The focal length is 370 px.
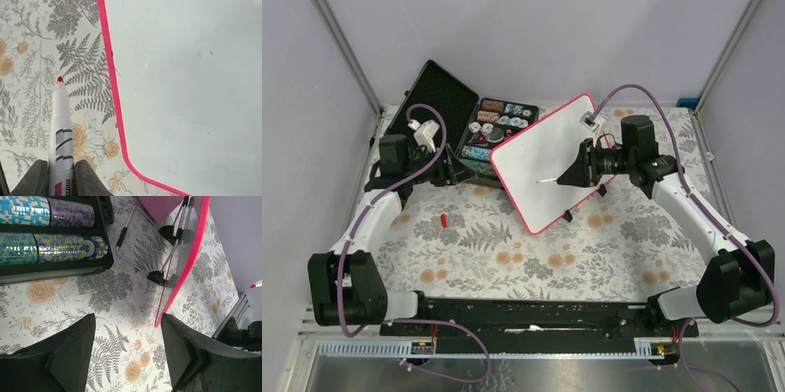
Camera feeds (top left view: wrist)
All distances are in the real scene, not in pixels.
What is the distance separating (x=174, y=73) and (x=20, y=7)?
0.363 metres

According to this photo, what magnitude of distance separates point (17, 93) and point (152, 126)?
10.10 inches

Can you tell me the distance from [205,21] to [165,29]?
2.8cm

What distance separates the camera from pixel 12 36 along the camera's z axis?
0.540 m

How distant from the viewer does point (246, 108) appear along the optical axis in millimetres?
256

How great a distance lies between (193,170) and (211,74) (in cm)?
9.5

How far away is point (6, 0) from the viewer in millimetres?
573

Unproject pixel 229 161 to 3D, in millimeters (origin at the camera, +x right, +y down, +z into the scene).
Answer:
(72, 49, 288)

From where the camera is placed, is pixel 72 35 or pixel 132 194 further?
pixel 72 35

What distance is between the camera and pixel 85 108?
444 mm

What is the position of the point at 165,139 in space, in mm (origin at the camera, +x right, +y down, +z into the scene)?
(28, 35, 315)

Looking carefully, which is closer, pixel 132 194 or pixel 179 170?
pixel 179 170

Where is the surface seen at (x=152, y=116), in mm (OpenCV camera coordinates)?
(16, 16, 310)

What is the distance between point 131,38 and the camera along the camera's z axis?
27.8cm

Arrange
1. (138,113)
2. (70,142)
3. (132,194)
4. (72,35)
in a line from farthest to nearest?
(72,35)
(132,194)
(138,113)
(70,142)

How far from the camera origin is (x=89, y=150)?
423mm

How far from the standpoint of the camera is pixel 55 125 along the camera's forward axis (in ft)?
0.492

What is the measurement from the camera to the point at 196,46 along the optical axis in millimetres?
256

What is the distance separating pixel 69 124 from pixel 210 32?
0.132m

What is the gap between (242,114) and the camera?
0.855ft

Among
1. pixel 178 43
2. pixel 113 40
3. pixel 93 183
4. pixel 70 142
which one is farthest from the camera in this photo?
pixel 113 40

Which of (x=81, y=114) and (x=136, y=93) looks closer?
(x=136, y=93)

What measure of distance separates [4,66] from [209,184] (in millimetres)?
354
